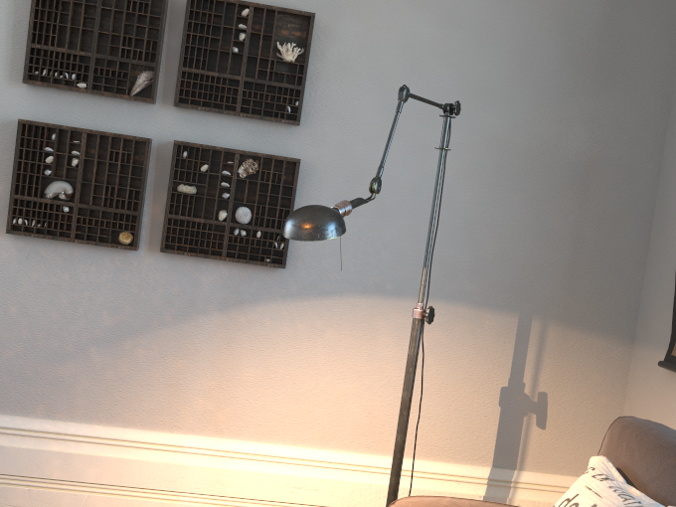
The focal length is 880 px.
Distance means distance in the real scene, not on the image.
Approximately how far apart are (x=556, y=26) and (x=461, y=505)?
2.01 metres

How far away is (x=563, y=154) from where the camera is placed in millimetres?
3468

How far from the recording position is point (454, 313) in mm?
3448

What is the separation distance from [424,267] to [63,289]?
1.44 metres

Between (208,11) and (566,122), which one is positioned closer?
(208,11)

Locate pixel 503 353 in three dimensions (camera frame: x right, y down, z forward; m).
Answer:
(0.66, 0.40, 3.48)

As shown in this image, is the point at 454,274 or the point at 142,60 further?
the point at 454,274

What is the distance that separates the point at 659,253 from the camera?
3.43m

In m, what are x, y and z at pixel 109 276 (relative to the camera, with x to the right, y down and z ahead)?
(-0.85, 0.09, 3.29)

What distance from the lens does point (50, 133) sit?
322 cm

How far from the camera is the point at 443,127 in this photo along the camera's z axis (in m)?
2.61

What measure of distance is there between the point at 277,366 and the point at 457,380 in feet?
2.33

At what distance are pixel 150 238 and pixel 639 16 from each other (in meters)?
2.09

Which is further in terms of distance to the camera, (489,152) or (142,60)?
(489,152)

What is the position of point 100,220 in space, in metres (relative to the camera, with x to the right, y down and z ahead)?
(-0.86, -0.12, 3.23)

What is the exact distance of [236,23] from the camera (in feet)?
10.8

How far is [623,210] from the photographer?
3.51 meters

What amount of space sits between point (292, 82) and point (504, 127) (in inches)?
33.1

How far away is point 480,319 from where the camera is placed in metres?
3.46

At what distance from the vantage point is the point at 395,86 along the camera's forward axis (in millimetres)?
3381

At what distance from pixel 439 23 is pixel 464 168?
56 cm
